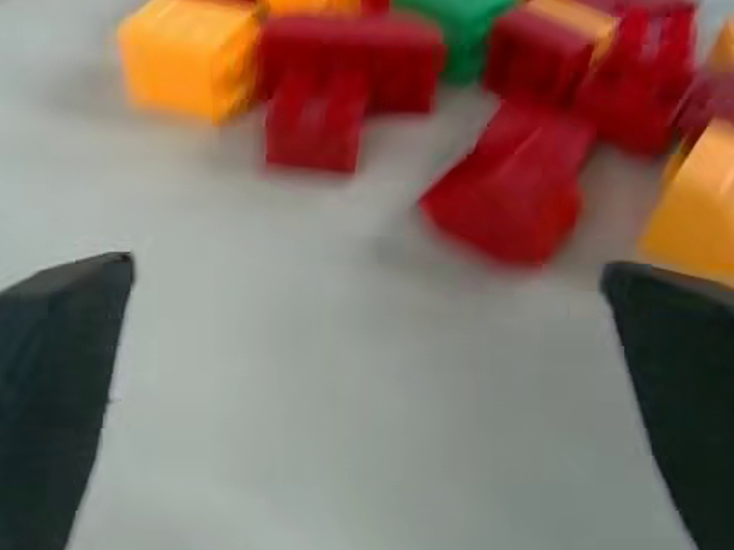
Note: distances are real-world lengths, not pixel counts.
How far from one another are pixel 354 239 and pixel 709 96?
12.0cm

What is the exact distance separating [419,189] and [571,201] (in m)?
0.046

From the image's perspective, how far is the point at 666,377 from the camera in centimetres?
8.8

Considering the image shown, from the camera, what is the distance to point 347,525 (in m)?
0.132

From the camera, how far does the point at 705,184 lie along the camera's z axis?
169 millimetres

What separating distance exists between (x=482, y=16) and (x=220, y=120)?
96mm

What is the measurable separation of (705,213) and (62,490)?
159mm

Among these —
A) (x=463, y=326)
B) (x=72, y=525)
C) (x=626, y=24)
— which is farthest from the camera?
(x=626, y=24)

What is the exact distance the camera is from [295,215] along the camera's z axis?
0.196 meters

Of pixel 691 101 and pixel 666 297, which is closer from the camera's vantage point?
pixel 666 297

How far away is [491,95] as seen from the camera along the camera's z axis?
244mm

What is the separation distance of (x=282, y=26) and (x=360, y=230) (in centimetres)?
7.5

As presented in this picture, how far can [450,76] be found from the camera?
24.0 cm

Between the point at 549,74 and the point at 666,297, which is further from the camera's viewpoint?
the point at 549,74

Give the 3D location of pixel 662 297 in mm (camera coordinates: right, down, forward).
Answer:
(38, 3, 89)

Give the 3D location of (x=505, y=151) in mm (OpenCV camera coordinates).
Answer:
(38, -34, 188)

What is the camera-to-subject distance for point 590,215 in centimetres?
20.1

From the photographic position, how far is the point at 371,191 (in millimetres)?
206

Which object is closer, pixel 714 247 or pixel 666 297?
pixel 666 297

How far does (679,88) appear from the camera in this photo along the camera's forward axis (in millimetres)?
215

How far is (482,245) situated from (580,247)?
0.030 meters

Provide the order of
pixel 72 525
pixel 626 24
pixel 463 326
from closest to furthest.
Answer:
pixel 72 525 → pixel 463 326 → pixel 626 24

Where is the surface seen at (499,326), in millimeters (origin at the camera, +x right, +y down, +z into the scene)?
(33, 13, 171)
